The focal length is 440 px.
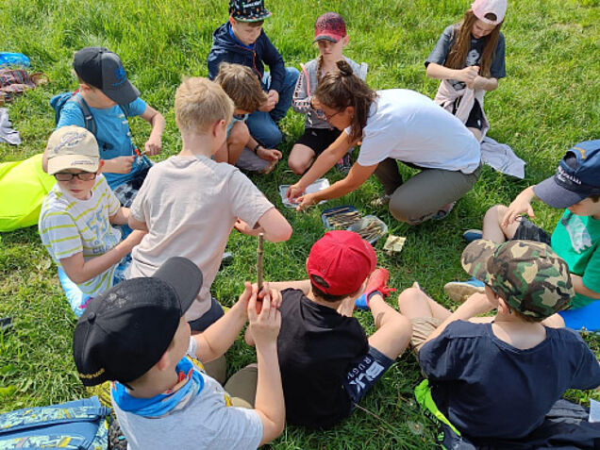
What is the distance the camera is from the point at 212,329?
215 cm

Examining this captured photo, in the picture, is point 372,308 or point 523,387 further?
point 372,308

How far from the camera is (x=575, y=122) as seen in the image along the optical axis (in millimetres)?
4840

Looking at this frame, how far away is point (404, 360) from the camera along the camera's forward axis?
288 cm

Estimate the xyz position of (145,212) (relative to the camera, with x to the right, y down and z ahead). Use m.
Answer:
(-0.86, -0.07, 2.44)

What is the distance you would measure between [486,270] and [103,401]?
2.09 metres

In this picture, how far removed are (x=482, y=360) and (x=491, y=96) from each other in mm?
3899

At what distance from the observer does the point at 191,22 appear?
18.3 ft

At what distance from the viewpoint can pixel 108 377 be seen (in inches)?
52.7

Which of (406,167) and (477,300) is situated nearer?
(477,300)

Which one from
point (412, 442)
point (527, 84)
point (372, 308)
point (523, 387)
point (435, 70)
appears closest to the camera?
point (523, 387)

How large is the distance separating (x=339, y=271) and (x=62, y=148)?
1646mm

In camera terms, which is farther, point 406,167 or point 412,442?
point 406,167

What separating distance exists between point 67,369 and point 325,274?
1.80 metres

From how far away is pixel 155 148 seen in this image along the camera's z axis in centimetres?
352

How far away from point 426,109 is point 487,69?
119 cm

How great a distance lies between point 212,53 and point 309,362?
3110mm

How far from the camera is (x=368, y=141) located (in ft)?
11.0

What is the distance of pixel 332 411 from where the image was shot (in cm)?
240

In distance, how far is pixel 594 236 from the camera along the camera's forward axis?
8.93ft

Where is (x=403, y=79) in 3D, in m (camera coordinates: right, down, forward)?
(1.23, -1.73, 5.23)

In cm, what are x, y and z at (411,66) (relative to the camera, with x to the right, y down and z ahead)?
(136, -194, 537)

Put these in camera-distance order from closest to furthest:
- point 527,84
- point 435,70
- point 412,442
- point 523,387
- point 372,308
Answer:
1. point 523,387
2. point 412,442
3. point 372,308
4. point 435,70
5. point 527,84
